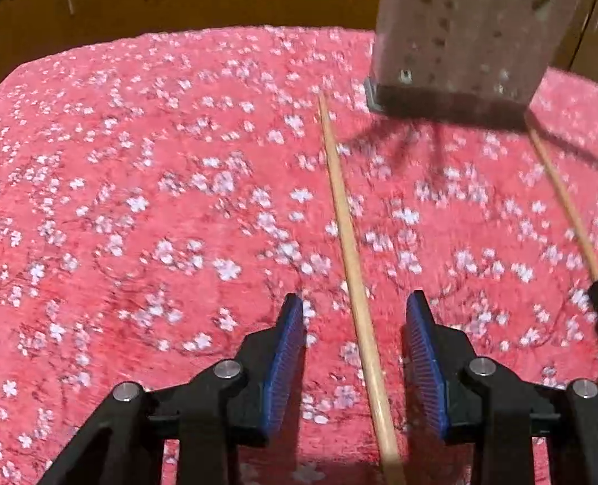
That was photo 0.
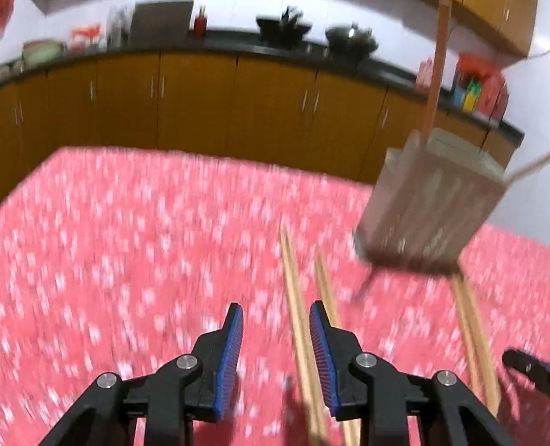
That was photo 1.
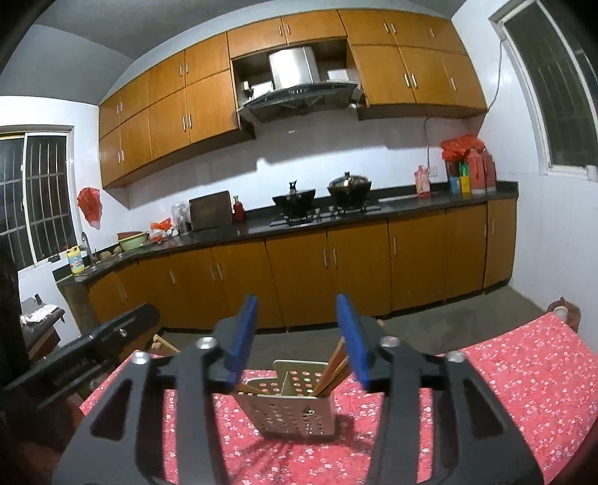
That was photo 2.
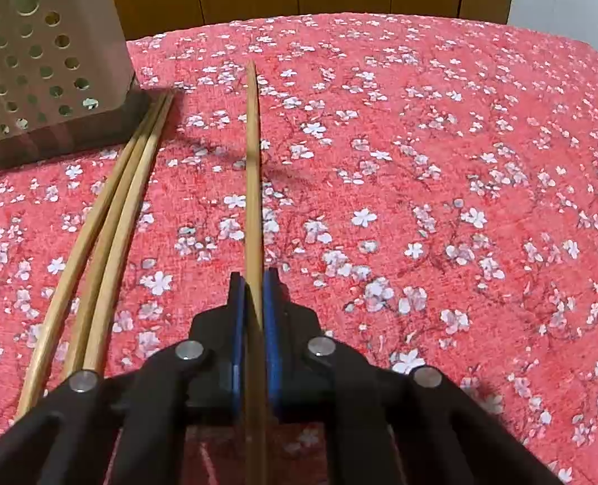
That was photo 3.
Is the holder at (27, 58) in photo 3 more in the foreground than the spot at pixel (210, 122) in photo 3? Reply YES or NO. YES
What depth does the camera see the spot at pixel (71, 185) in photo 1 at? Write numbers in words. eleven inches
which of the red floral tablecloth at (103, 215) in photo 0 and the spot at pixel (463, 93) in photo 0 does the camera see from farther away the spot at pixel (463, 93) in photo 0
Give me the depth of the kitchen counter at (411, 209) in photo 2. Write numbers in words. fifty inches
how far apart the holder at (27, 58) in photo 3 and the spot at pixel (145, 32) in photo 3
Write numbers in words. forty-nine inches
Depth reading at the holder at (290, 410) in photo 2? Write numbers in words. nine inches
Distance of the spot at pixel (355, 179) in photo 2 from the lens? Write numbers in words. fifty-eight inches
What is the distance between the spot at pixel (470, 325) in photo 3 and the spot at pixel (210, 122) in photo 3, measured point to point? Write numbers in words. seven inches
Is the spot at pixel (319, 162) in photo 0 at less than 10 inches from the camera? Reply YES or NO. YES
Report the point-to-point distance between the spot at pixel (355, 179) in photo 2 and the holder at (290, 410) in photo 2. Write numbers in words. fifty-seven inches
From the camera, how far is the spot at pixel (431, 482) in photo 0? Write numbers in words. four inches
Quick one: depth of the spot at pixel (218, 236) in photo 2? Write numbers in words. fifty-nine inches
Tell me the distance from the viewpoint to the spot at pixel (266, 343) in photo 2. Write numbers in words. fifty-nine inches
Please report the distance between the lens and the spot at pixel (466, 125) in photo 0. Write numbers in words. nine inches
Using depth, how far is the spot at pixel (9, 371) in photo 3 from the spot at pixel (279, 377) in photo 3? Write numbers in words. five inches
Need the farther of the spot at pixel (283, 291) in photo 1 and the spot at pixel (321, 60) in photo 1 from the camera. the spot at pixel (321, 60) in photo 1
